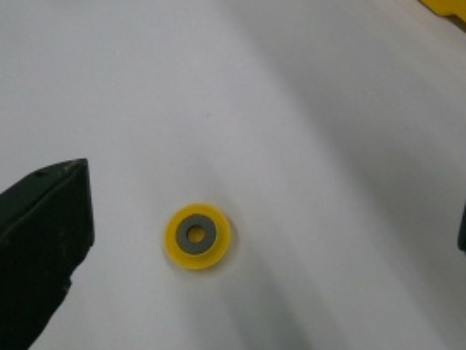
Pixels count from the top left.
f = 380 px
[request] Would the yellow disc @ (206, 242) make it through a 0.6 inches-wide passage? (Y/N)
[reply] N
[request] Estimate depth: the yellow disc @ (206, 242). (Unit: inches)
[reply] 6.5 inches
